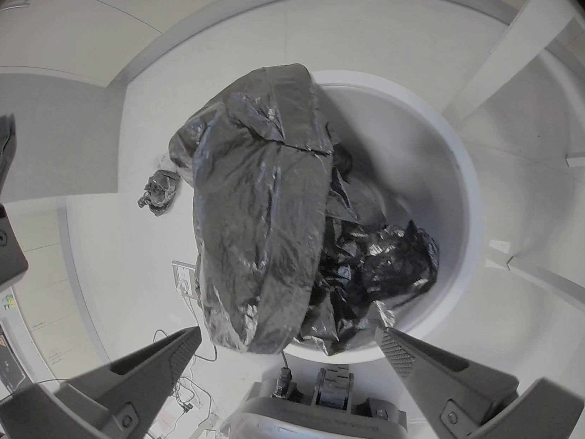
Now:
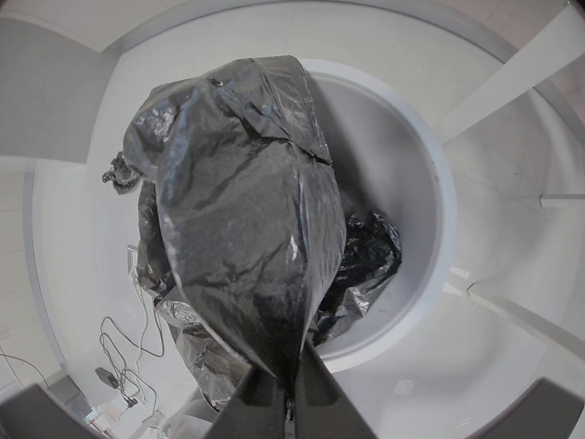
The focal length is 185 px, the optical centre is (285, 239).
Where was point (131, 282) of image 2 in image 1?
[179, 295]
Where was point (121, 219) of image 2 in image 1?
[162, 239]
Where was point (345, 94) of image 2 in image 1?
[355, 95]
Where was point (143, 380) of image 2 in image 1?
[197, 385]
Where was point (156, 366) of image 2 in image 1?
[209, 370]
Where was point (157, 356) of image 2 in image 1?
[210, 361]
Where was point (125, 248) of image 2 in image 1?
[170, 264]
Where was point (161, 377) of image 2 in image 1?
[215, 380]
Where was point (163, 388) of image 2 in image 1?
[218, 390]
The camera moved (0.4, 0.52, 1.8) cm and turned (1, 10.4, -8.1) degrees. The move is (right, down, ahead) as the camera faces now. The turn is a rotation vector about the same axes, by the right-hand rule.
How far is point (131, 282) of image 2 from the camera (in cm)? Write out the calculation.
Same point in image 1: (179, 295)
Lens distortion: too large to triangulate
Estimated depth ~ 46.7 cm
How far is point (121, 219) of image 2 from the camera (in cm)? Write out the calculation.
Same point in image 1: (162, 239)
Lens distortion: too large to triangulate
Estimated depth ~ 45.8 cm
